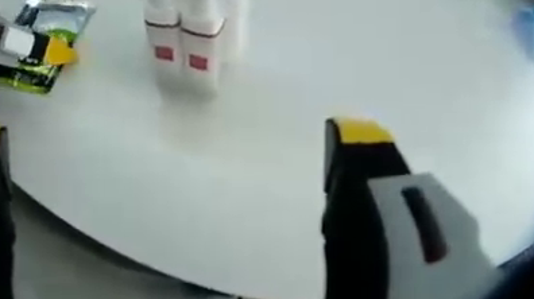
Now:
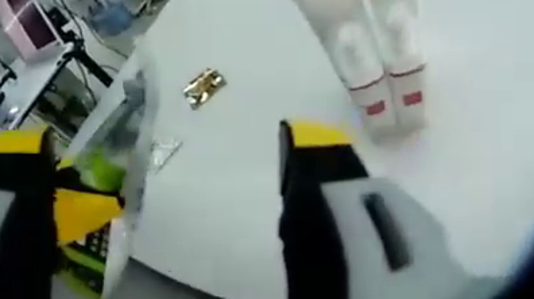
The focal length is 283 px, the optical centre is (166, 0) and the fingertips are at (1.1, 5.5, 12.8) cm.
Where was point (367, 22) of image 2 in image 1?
out of view
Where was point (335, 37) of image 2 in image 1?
out of view
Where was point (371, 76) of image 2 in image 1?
[165, 19]
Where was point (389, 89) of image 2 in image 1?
[178, 41]
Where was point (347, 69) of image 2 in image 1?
[147, 3]
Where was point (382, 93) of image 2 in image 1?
[172, 42]
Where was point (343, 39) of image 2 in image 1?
out of view
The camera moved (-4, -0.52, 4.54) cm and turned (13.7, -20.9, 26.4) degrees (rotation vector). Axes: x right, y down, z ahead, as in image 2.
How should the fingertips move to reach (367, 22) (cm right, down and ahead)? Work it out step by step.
In image 1: out of view, so can't triangulate
Depth ≈ 13.7 cm
Right of the camera ≈ 12.0 cm
Down from the camera ≈ 1.3 cm
Offset = (right, down, depth) − fingertips = (12.0, 1.3, 13.7) − (1.1, 5.5, 12.8) = (10.9, -4.2, 0.9) cm
Between the fingers? no
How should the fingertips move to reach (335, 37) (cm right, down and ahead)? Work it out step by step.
In image 1: out of view, so can't triangulate
Depth ≈ 14.6 cm
Right of the camera ≈ 10.0 cm
Down from the camera ≈ 2.2 cm
Offset = (right, down, depth) − fingertips = (10.0, 2.2, 14.6) − (1.1, 5.5, 12.8) = (8.9, -3.3, 1.8) cm
Between the fingers? no
